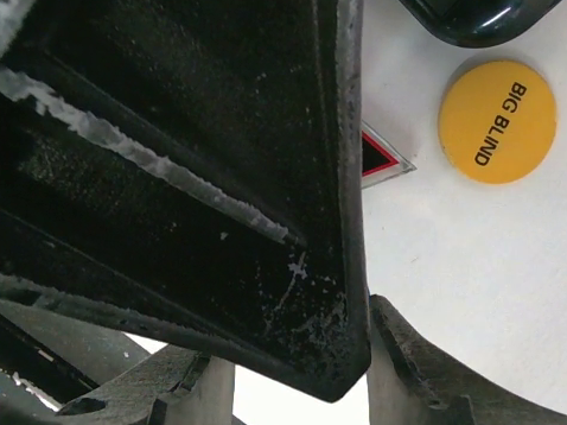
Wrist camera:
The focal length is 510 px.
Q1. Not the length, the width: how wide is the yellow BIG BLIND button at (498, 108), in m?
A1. 0.047 m

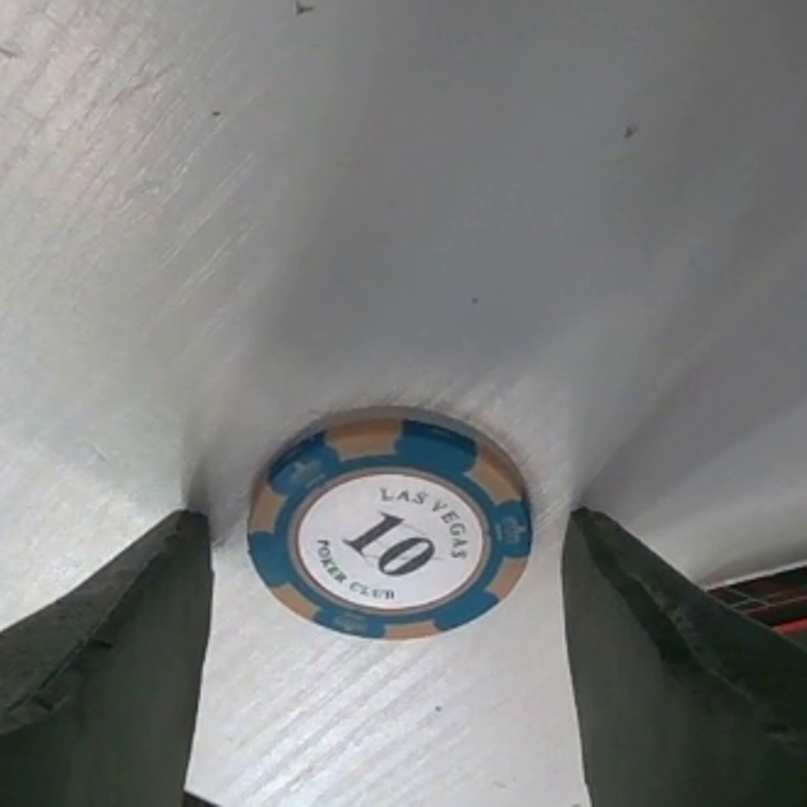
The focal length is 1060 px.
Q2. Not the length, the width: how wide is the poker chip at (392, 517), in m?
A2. 0.039 m

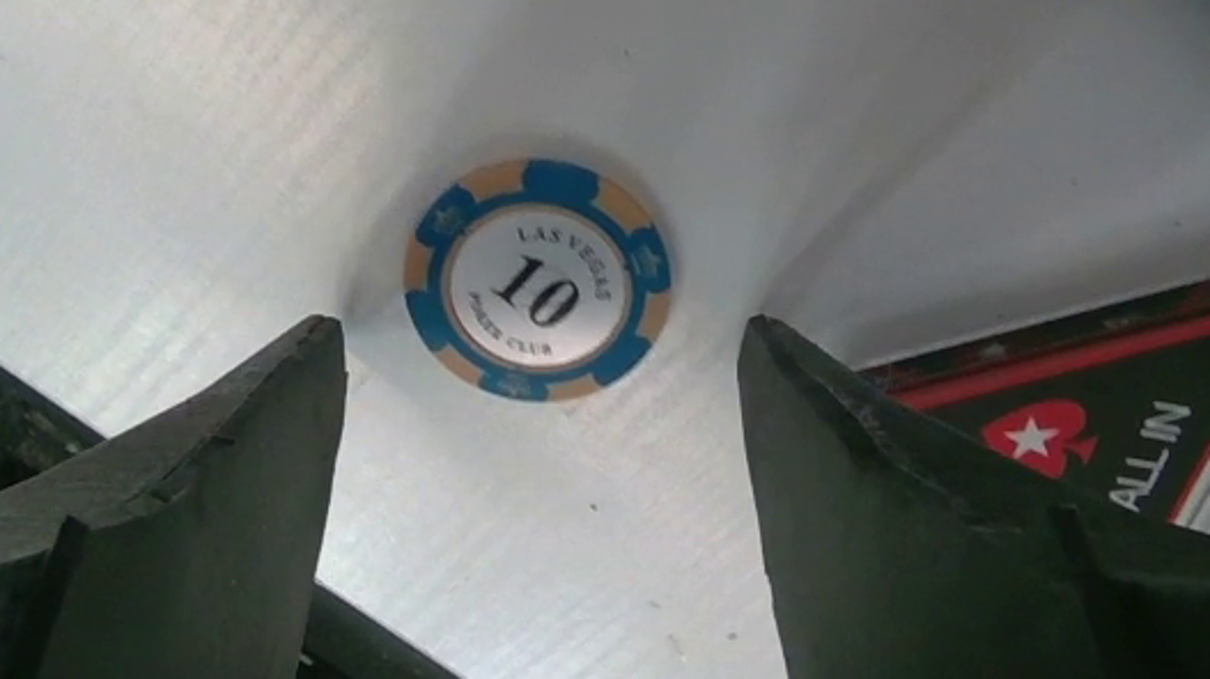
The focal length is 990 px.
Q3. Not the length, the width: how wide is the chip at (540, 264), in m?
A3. 0.040 m

